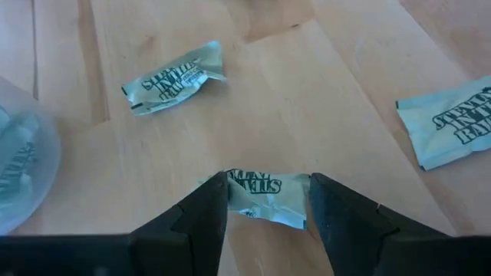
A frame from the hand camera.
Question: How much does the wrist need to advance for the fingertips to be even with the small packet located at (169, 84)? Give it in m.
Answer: 0.039 m

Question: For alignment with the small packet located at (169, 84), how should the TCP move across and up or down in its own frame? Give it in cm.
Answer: left 5.2 cm, then up 3.8 cm

